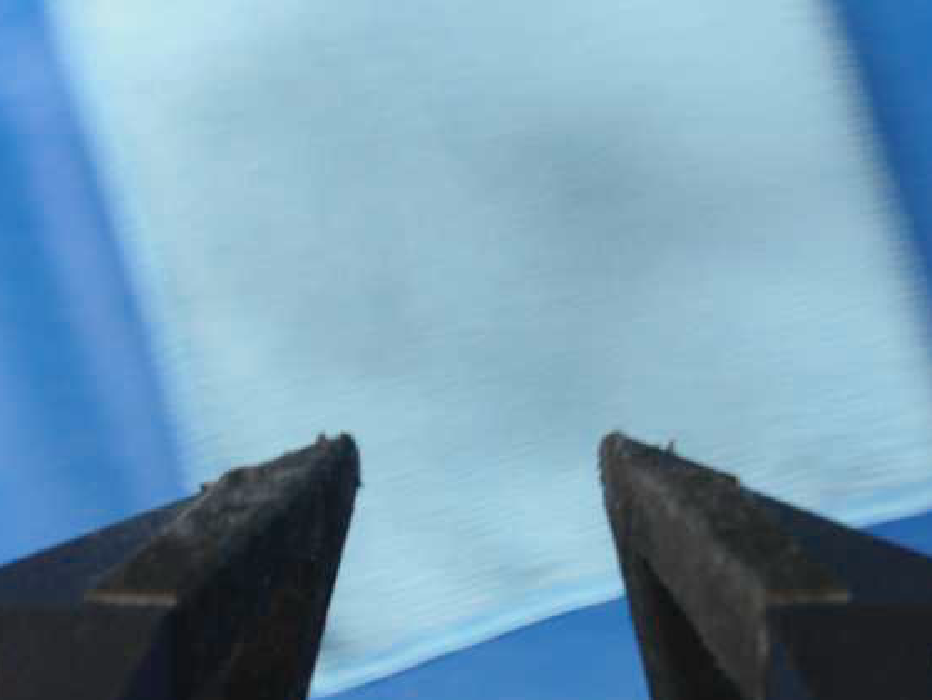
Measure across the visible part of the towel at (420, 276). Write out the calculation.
True size ~ 15.6 cm
Endpoints: (154, 359), (872, 137)
Size in the image = sqrt((872 - 154)**2 + (359 - 137)**2) = 752 px
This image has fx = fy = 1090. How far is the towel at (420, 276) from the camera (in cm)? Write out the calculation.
Distance = focal length * true size / size in the image = 1090 * 15.6 / 752 = 22.6 cm
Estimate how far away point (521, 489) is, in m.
0.225
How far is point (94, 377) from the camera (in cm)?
23.7
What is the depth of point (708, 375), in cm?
22.0
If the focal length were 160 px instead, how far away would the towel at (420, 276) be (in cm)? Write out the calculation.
Distance = focal length * true size / size in the image = 160 * 15.6 / 752 = 3.3 cm
